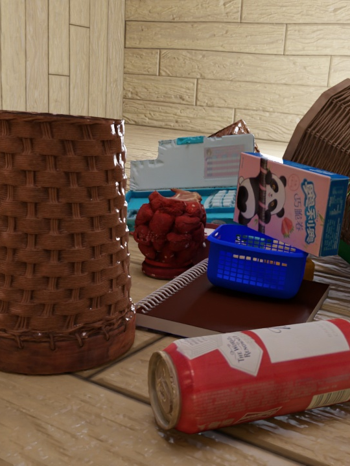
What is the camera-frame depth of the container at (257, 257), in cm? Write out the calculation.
Edges: (209, 252), (304, 271)
Real size parallel to the image plane ~ 11.3 cm
Size in pixels = sqrt((304 - 209)**2 + (271 - 252)**2) = 97 px
Focal length ~ 590 px
Distance = focal length * real size / size in pixels = 590 * 11.3 / 97 = 68.7 cm
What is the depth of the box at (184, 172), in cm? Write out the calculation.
Edges: (128, 229), (252, 135)
Real size parallel to the image plane ~ 25.9 cm
Size in pixels = sqrt((252 - 128)**2 + (229 - 135)**2) = 156 px
Distance = focal length * real size / size in pixels = 590 * 25.9 / 156 = 98.0 cm
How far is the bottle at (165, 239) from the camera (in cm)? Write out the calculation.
Edges: (172, 189), (172, 278)
Real size parallel to the image plane ~ 11.8 cm
Size in pixels = 278 - 189 = 89 px
Distance = focal length * real size / size in pixels = 590 * 11.8 / 89 = 78.2 cm
